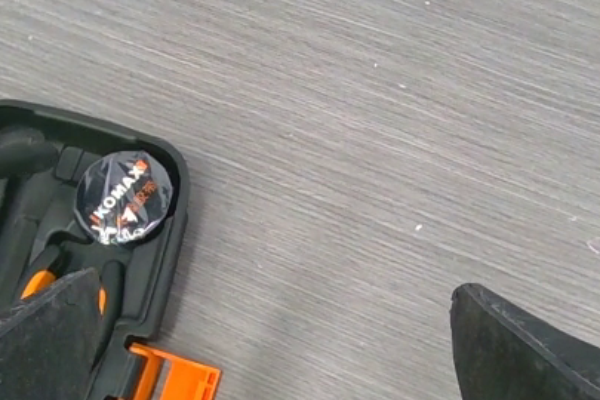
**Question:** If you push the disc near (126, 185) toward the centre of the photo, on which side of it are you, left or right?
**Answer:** Left.

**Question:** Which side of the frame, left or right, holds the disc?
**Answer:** Left.

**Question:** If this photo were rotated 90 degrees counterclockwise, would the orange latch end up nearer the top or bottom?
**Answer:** Bottom.

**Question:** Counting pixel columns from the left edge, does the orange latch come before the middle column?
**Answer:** Yes.

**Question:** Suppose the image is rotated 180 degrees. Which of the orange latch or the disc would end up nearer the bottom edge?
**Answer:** The disc.

